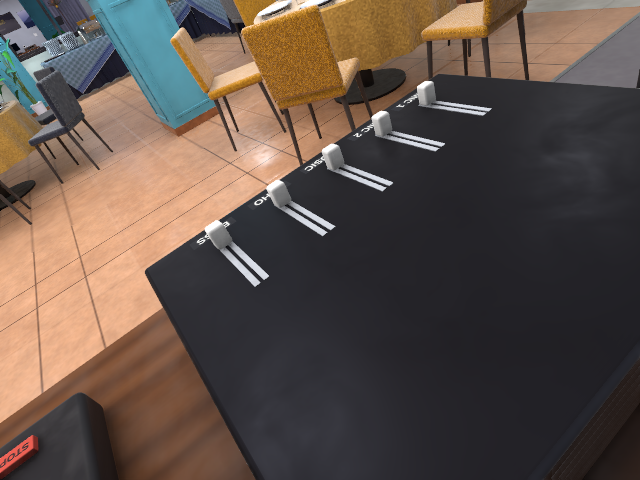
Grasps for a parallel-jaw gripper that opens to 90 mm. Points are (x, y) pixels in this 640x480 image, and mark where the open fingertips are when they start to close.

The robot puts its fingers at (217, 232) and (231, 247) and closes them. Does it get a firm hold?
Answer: Yes

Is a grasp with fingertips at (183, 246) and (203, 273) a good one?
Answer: No

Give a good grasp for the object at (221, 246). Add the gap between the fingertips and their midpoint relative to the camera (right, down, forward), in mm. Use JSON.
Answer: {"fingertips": [[199, 245], [247, 235]], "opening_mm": 52, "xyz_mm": [-90, 1, 364]}

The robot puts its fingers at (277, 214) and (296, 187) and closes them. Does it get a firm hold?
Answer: Yes

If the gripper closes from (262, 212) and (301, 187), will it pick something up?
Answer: Yes

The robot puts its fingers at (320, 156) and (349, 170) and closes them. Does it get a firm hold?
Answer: Yes

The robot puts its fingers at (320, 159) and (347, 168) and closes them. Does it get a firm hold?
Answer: Yes

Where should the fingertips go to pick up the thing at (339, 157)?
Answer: [[320, 172], [347, 154]]

